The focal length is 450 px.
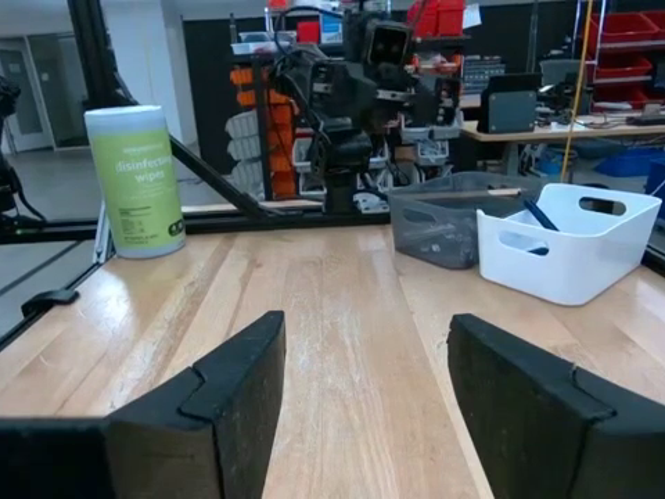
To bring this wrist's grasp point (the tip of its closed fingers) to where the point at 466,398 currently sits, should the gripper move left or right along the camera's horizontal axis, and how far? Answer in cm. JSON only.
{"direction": "right", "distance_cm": 2.0}

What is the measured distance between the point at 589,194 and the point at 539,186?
6.6 centimetres

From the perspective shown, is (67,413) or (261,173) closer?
(67,413)

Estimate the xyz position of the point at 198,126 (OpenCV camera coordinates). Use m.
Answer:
(-1.245, -1.138, 4.138)

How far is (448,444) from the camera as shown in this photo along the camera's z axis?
30.9 centimetres

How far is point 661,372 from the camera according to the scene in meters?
0.368

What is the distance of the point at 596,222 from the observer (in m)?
0.599

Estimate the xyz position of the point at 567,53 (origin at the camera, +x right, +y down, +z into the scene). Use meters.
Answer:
(2.018, -1.687, 3.902)

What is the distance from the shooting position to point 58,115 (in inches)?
183.66

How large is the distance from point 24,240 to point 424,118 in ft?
2.196

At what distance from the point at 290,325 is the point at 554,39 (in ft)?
14.795

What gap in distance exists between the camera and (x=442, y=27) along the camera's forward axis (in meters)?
2.360

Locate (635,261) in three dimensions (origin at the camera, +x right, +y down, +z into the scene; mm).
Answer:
(357, 14, 536)

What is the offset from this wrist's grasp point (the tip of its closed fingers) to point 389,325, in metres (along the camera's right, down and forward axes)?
(0.051, 0.058, 0.350)

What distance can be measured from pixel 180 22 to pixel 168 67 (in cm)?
40.8

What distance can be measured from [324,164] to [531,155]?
310.1cm

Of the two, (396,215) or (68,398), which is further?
(396,215)

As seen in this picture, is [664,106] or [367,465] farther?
[664,106]

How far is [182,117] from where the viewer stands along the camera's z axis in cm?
429.1

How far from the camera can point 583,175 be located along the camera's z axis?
136.40 inches

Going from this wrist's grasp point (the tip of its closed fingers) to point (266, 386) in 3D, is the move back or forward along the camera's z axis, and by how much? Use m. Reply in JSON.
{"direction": "back", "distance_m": 0.025}

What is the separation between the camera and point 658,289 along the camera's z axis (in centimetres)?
49.7

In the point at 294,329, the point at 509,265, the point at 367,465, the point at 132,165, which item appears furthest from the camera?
the point at 132,165

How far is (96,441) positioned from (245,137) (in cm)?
291.9

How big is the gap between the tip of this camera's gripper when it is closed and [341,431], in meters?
0.244

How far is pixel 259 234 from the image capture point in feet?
2.441

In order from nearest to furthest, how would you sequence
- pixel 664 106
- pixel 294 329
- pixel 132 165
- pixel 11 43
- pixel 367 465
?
pixel 367 465 < pixel 294 329 < pixel 132 165 < pixel 664 106 < pixel 11 43
